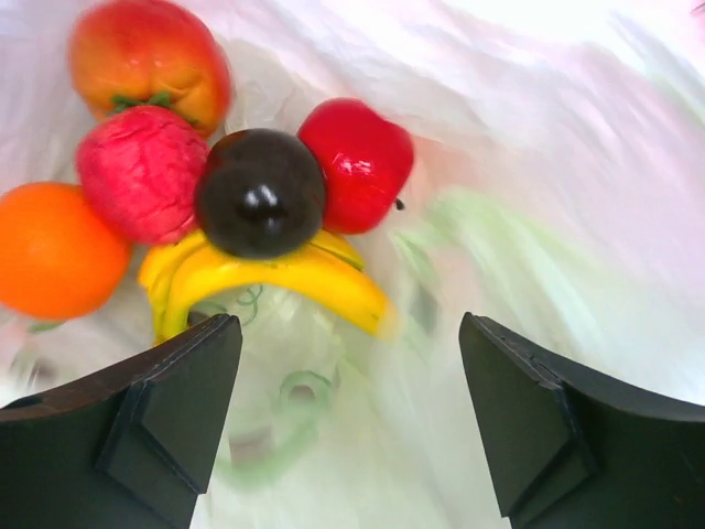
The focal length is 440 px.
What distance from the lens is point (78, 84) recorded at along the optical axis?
21.6 centimetres

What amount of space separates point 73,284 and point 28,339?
3.93 inches

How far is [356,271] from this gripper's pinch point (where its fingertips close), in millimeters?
122

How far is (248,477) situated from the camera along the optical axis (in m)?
0.341

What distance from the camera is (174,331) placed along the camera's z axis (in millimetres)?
252

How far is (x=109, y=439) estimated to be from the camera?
7.1cm

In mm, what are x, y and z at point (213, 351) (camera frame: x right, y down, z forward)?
(-38, 25, 121)

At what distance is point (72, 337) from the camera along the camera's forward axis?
294mm

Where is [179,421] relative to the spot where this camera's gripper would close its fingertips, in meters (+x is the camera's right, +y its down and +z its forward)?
(-0.036, 0.017, -0.051)

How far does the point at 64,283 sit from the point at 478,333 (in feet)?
0.695

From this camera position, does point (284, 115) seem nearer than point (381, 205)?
No

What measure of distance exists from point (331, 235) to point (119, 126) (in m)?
0.126

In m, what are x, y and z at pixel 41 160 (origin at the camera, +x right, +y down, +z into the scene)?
(-0.197, -0.066, 0.274)

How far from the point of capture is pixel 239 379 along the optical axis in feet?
1.067

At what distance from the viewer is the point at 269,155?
0.676 ft

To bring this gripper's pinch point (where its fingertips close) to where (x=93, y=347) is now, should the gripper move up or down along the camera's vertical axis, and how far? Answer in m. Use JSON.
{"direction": "down", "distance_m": 0.040}

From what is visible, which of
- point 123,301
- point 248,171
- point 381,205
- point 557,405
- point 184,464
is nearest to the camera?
point 557,405

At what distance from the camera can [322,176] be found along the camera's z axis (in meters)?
0.232

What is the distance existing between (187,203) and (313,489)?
266mm

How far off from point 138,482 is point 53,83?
0.936 ft

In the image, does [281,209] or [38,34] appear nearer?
[281,209]

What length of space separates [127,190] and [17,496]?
170mm

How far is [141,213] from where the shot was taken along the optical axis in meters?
0.206

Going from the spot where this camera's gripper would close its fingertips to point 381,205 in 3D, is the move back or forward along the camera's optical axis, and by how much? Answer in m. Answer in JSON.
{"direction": "forward", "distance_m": 0.103}

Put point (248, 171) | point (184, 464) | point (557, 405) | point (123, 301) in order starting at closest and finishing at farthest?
point (557, 405)
point (184, 464)
point (248, 171)
point (123, 301)

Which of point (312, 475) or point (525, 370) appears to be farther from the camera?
point (312, 475)

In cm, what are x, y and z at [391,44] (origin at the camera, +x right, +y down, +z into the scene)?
(3.1, -16.2, 32.1)
